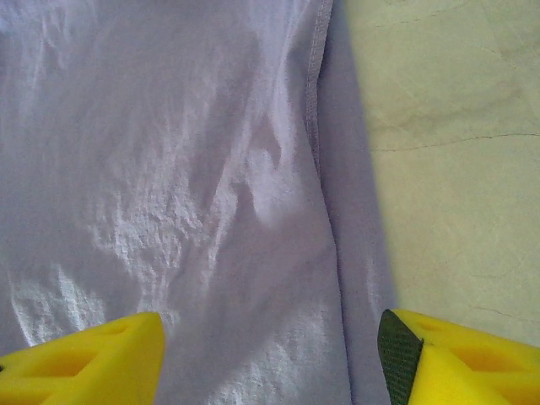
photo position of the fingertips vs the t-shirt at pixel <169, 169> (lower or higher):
lower
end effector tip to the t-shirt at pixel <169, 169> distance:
176 millimeters
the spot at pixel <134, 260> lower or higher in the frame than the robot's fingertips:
higher
